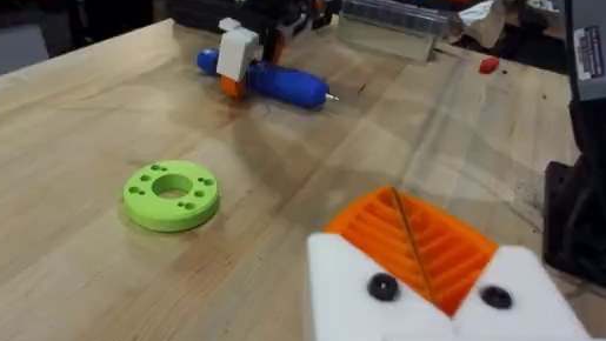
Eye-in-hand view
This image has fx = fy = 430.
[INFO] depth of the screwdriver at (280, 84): 60.1 centimeters
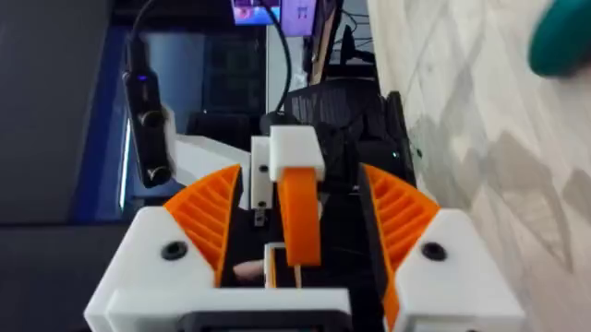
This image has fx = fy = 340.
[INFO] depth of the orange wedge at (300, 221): 20.6 centimeters
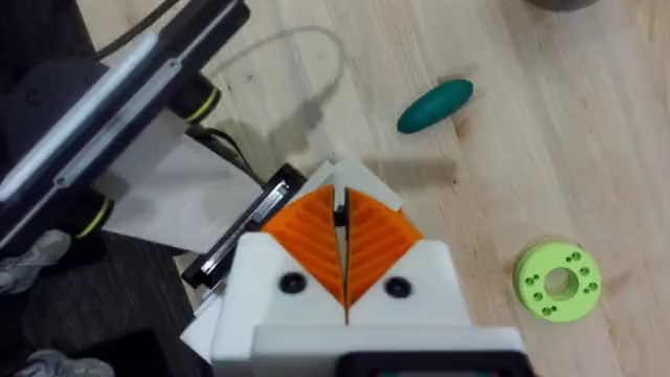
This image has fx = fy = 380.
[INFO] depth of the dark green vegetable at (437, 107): 40.6 centimeters
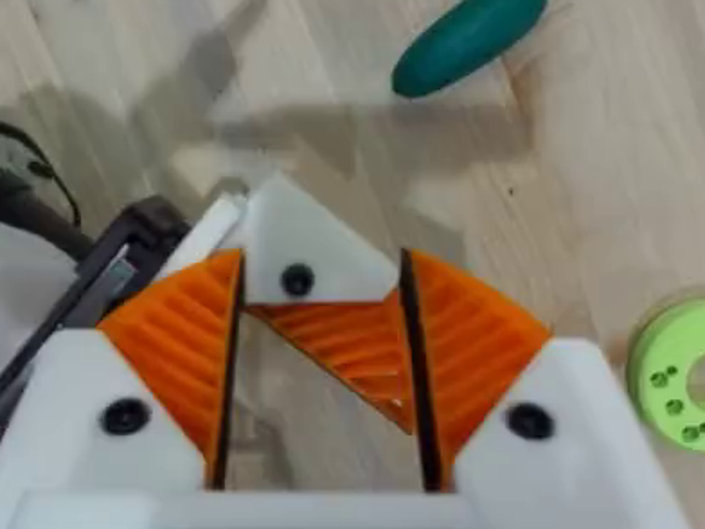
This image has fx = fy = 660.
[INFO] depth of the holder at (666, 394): 38.7 centimeters
